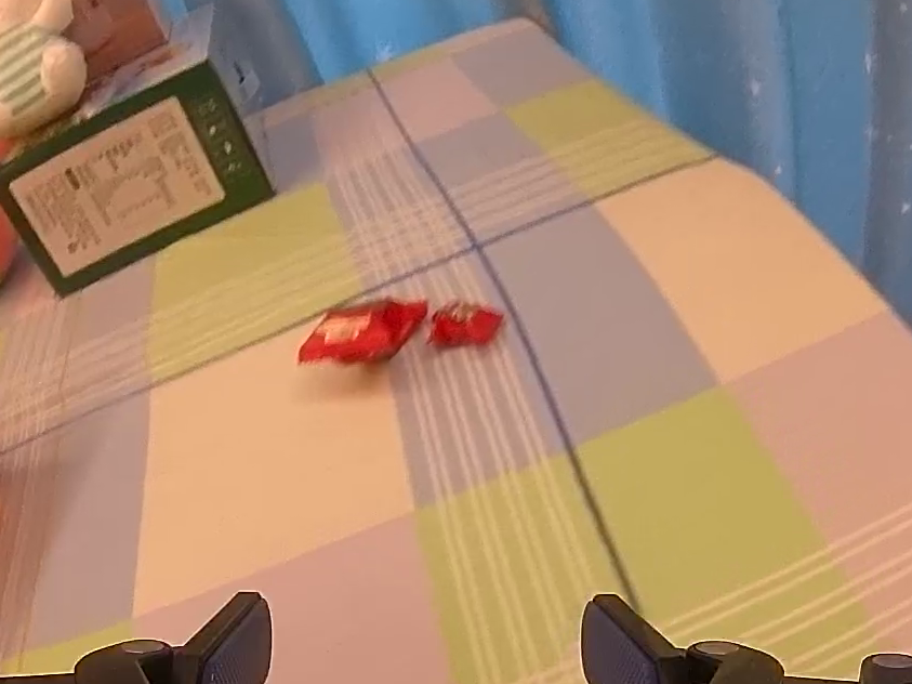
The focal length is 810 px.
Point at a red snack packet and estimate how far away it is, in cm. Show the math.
Pixel: (371, 329)
Opposite edges: (309, 334), (414, 329)
Size in the image = √((414 − 309)² + (334 − 329)²) = 105 px
Real size ≈ 5.5 cm
Depth = focal length × real size / size in the image = 810 × 5.5 / 105 = 42.4 cm
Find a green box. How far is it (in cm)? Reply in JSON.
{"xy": [155, 158], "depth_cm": 57.4}
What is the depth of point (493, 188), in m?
0.522
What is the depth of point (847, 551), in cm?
27.1
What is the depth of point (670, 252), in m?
0.424
